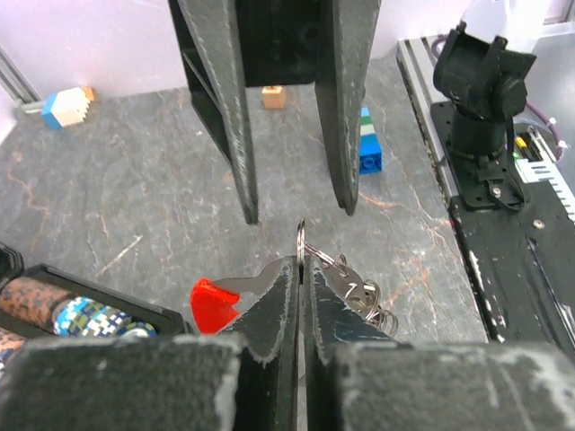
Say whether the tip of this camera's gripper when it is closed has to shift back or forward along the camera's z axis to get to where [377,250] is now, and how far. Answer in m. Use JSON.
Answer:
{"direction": "forward", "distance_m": 0.264}

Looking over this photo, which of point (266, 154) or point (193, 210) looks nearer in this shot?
point (193, 210)

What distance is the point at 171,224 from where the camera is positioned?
0.496m

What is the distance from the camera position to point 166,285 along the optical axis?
43.6 cm

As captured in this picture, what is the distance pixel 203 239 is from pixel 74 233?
18.4 centimetres

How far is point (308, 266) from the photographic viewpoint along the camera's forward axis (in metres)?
0.132

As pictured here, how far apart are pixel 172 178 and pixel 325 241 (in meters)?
0.250

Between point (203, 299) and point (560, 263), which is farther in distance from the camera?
point (560, 263)

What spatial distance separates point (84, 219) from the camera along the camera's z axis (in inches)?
20.96

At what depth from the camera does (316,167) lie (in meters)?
0.515

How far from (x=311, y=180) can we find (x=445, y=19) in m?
0.414

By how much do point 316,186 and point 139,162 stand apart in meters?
0.279

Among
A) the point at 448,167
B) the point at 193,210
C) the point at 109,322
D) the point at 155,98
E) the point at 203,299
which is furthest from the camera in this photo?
the point at 155,98

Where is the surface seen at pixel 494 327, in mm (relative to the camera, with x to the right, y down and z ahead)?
(186, 100, 338)

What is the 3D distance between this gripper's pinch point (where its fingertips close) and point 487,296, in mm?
283

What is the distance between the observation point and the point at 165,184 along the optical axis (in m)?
0.548

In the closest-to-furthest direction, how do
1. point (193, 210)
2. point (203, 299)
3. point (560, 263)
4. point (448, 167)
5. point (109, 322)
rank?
point (203, 299) < point (109, 322) < point (560, 263) < point (448, 167) < point (193, 210)

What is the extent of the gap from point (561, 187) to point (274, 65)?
15.63 inches

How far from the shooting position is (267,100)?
62.3 centimetres

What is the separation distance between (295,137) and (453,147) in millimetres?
217

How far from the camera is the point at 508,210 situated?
16.10 inches

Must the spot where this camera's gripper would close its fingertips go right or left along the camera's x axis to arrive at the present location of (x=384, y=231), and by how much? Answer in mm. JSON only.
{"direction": "right", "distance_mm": 102}

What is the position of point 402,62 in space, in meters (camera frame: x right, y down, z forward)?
(0.194, -0.257, 0.641)

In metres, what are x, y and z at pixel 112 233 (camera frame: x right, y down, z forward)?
(-0.222, 0.022, 0.506)

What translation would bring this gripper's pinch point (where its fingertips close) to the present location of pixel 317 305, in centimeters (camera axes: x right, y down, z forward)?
(0.2, 0.3, -5.3)

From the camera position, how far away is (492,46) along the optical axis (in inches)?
13.68

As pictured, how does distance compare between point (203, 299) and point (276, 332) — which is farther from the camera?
point (203, 299)
